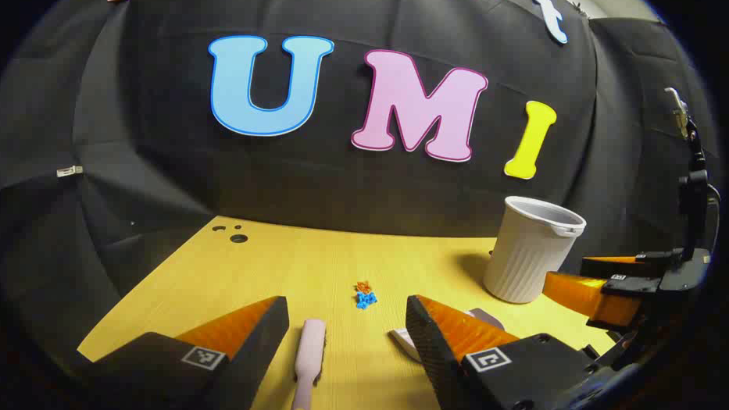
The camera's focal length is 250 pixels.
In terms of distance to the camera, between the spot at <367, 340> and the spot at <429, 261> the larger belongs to the spot at <429, 261>.
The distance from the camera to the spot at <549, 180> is 765 millimetres.
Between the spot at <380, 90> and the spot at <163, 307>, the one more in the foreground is the spot at <163, 307>.
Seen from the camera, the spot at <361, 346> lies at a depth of 376 millimetres.
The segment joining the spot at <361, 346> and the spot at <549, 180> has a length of 895 millimetres.
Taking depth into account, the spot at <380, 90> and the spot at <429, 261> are 560 millimetres apart.
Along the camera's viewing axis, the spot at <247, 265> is 560 millimetres out.
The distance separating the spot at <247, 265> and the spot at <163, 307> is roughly 256 millimetres.
